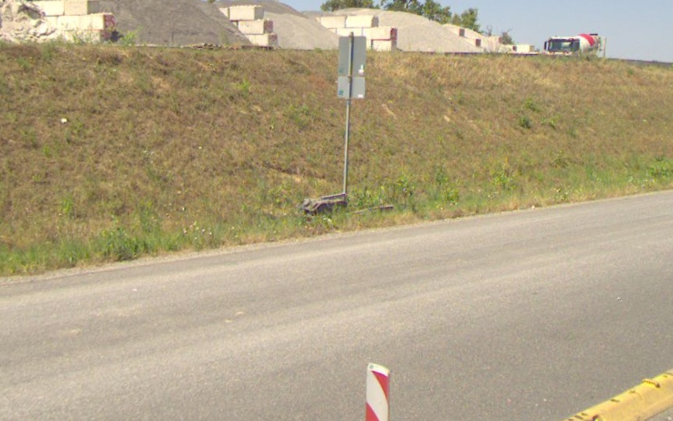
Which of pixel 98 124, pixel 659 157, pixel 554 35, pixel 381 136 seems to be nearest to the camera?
pixel 98 124

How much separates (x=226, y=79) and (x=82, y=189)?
18.0 feet

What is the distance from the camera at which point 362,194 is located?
1360 centimetres

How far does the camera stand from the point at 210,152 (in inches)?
561

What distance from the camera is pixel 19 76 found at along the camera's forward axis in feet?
43.8

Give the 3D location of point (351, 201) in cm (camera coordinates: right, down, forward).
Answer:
(20, -15, 1318)

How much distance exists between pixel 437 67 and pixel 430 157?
6084 millimetres

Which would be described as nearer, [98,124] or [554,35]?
[98,124]

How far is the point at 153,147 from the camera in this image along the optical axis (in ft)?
44.9

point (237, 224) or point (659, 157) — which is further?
point (659, 157)

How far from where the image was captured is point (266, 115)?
16247 millimetres

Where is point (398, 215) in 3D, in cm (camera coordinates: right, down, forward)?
(87, 5, 1228)

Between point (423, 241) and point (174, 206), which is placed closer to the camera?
point (423, 241)

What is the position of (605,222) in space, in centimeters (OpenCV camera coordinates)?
(361, 11, 1175)

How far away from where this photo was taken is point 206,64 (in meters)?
16.8

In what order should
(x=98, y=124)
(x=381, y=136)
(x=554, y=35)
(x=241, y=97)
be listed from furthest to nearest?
1. (x=554, y=35)
2. (x=381, y=136)
3. (x=241, y=97)
4. (x=98, y=124)

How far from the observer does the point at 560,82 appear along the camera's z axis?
2735 centimetres

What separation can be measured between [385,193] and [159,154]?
3889mm

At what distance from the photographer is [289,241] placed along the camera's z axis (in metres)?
9.83

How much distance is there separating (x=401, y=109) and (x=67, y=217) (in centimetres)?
1044

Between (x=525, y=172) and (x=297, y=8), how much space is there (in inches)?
1064

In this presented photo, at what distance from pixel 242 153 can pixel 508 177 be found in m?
6.02

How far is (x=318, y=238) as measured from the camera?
9754 millimetres
